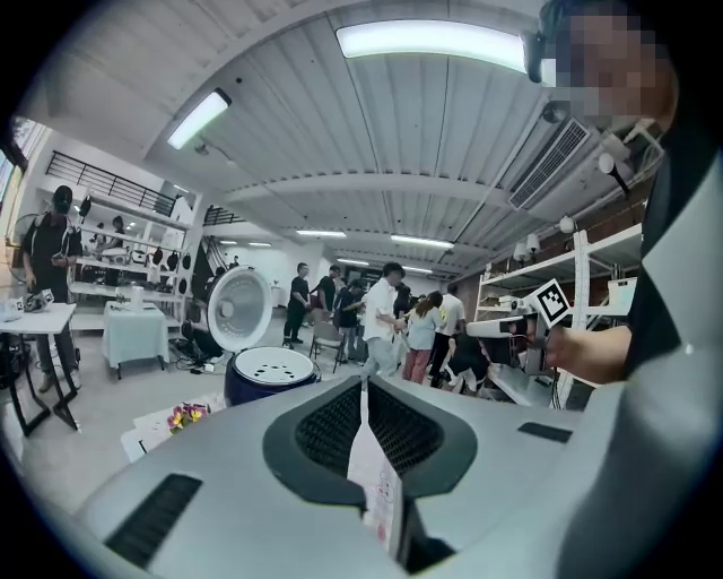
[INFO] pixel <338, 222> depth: 3.85 metres
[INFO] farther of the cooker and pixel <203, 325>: pixel <203, 325>
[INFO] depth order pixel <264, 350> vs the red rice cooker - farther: not in frame
